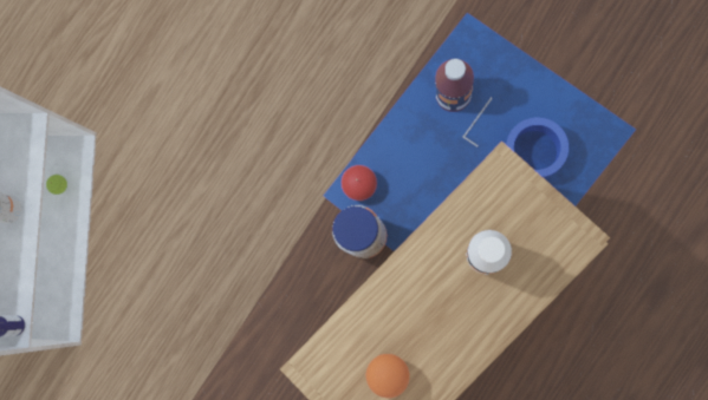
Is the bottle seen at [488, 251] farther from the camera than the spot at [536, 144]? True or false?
False
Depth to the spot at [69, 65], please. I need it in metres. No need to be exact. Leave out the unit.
2.4
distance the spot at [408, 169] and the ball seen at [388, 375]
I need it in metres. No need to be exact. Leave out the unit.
0.5
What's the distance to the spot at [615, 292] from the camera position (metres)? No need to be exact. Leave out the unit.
1.3
